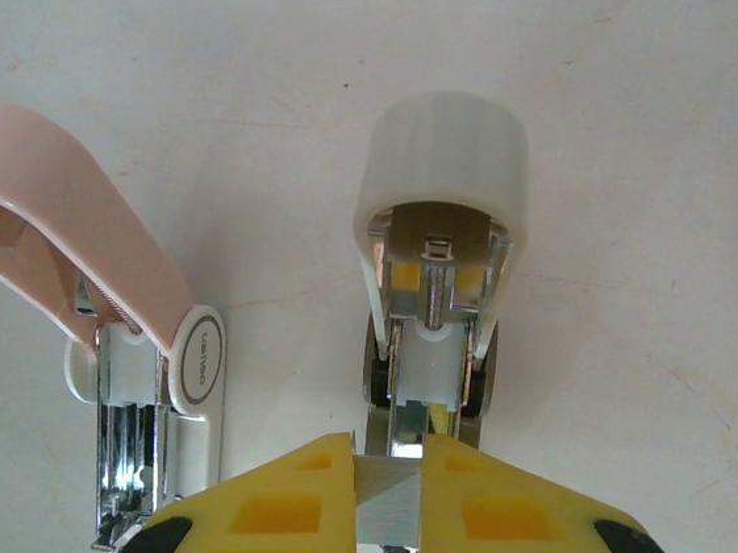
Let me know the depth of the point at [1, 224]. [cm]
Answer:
Close to 7.7 cm.
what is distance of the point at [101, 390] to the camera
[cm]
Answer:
Depth: 11.9 cm.
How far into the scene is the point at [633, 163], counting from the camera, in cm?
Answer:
The camera is 12.1 cm from the point at [633, 163].
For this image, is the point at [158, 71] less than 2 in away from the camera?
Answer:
no
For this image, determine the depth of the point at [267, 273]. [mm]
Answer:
It's 135 mm away.
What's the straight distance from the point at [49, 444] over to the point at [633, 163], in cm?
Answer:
Estimated: 17.1 cm.
